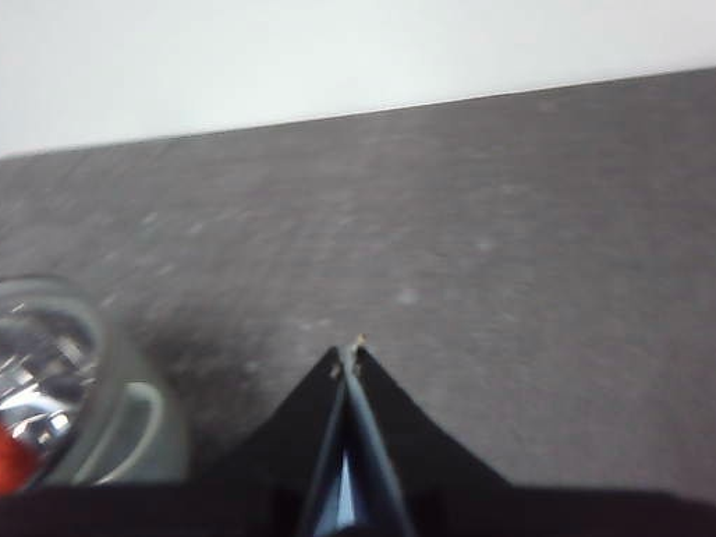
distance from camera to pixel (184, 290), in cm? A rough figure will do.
63 centimeters
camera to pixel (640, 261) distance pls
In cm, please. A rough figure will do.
50 centimeters
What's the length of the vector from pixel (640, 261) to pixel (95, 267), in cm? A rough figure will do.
55 centimeters
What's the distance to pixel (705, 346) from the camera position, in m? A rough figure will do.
0.43 meters
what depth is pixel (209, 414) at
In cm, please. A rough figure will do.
50 centimeters
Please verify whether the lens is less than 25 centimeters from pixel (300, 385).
yes
